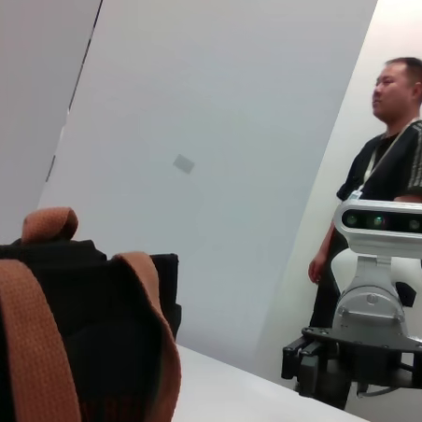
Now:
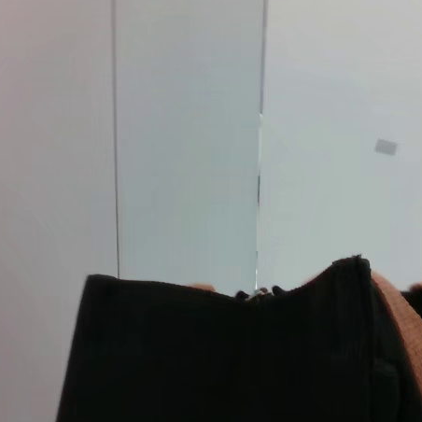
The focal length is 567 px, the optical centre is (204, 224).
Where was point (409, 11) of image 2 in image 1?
[235, 45]
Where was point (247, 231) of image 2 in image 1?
[25, 209]
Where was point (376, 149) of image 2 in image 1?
[175, 165]
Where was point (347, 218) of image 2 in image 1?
[131, 222]
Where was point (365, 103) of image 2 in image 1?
[176, 116]
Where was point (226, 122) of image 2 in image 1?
[30, 84]
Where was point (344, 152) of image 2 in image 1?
[145, 158]
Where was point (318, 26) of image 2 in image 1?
[152, 29]
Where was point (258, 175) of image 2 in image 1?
[53, 156]
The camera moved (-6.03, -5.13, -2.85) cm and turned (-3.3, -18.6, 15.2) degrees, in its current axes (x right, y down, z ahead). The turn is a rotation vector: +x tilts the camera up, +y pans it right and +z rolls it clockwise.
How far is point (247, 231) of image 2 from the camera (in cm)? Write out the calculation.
In image 1: (25, 209)
Lens distortion: small
Corrected for the turn = (25, 209) rotated by (3.3, 18.6, -15.2) degrees = (211, 199)
Parallax in x = 211 − 247 = -36 px
Pixels from centre = 211 − 204 = 7 px
Depth = (focal length × move right − pixels from centre × move ahead) / parallax = (567 × (-6.03) − 7 × (-2.85)) / (-36) = (-3419.01 − (-19.95)) / (-36) = -3399.06 / (-36) = 94.4 cm
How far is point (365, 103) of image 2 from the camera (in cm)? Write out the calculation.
In image 1: (176, 116)
Lens distortion: small
Corrected for the turn = (176, 116) rotated by (3.3, 18.6, -15.2) degrees = (329, 65)
Parallax in y = 65 − 103 = -38 px
Pixels from centre = 65 − 224 = -159 px
Depth = (focal length × move down − pixels from centre × move ahead) / parallax = (567 × (-5.13) − (-159) × (-2.85)) / (-38) = (-2908.71 − 453.15) / (-38) = -3361.86 / (-38) = 88.5 cm
